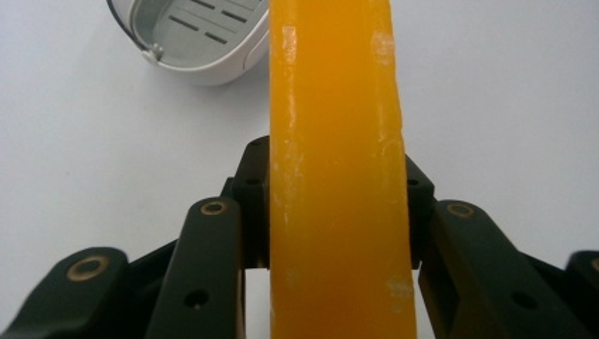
What's the front-to-back distance from pixel <433, 225> to pixel <541, 178>, relative to the camera? Measure in cm. Roughly is fine. Number only.
12
Compute the norm of the vector from pixel <433, 225> to the dish located at <191, 36>. Measure in cm. Roughly is fine. Number only.
17
which is nearer, the dish located at <191, 36> or pixel <406, 40>
dish located at <191, 36>
Estimate depth: the orange bar located at <336, 170>. Measure in cm. Roughly is fine. Number only.
7
Please report the distance between the lens and pixel <180, 117>. Measure in cm. Roughly is fine. Number only.
21
Is pixel <157, 52> further back in the scene than pixel <65, 164>? (Y/N)
N.
please estimate depth for pixel <180, 228>
Measure in cm. Roughly is fine. Number only.
20
